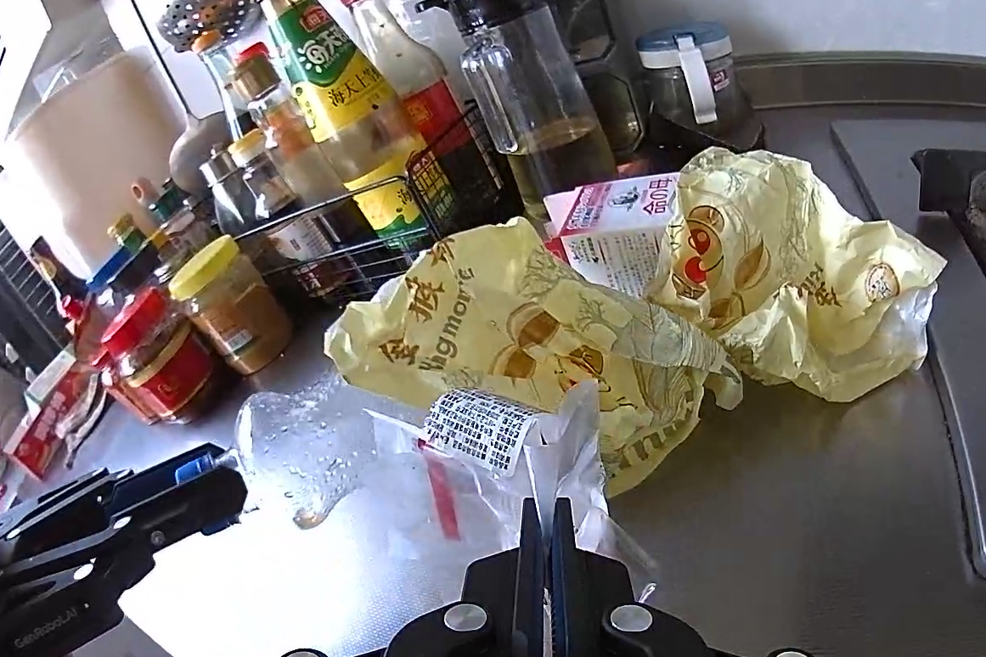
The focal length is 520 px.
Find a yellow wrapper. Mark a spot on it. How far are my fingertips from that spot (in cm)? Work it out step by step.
Where the fingertips would meet: pixel (542, 532), depth ≈ 12.9 cm
Yellow wrapper: pixel (485, 311), depth ≈ 18.1 cm
Forward = object depth - fingertip depth = 18.1 - 12.9 = 5.2 cm
Right of the fingertips ≈ -1.9 cm
Down from the fingertips ≈ -6.4 cm
Distance = √(forward² + right² + down²) = √(5.2² + (-1.9)² + (-6.4)²) = 8.5 cm
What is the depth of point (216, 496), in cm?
15.6
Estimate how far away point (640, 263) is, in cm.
25.5
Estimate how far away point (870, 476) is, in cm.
17.4
